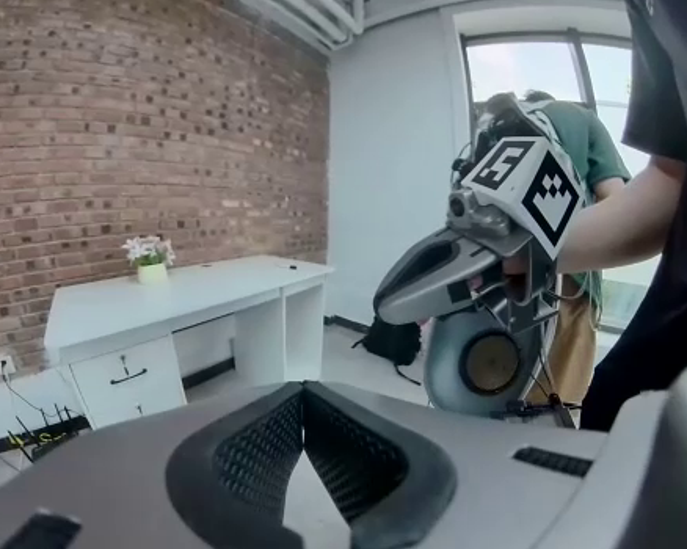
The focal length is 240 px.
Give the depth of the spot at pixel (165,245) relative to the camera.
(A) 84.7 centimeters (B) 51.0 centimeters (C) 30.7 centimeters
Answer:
(A) 84.7 centimeters
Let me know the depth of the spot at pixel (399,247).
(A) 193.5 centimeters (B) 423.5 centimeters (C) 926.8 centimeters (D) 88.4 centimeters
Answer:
(A) 193.5 centimeters
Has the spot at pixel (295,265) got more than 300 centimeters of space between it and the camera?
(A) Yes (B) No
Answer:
(B) No
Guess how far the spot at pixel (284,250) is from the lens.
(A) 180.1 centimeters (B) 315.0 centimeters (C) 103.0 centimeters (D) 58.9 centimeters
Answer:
(A) 180.1 centimeters
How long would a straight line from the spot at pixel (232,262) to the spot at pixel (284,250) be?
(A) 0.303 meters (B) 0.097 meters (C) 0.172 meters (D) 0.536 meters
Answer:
(D) 0.536 meters
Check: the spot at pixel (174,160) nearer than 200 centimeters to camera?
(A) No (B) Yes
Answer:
(B) Yes
